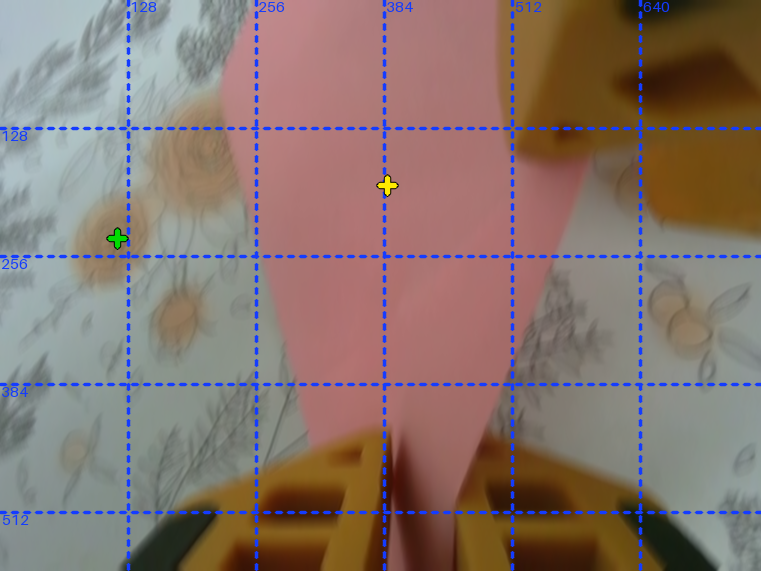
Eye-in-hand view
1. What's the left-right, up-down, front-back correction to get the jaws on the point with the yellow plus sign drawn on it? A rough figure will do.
Looks like 7 mm to the left, 37 mm up and 44 mm forward.
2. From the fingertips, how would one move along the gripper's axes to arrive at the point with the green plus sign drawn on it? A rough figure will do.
95 mm to the left, 10 mm up and 78 mm forward in the gripper frame.
